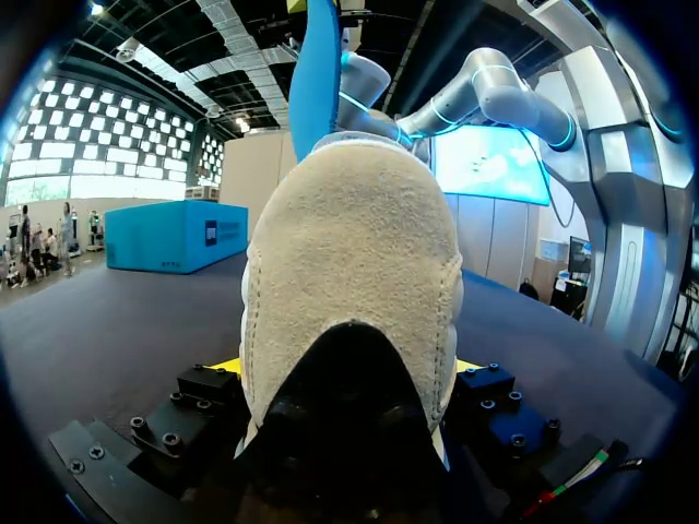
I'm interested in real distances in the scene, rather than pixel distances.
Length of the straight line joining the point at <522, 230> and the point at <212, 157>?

22.3 ft

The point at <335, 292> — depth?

0.2 ft

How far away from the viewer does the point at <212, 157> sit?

16.2 ft

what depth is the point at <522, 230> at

6.7 ft

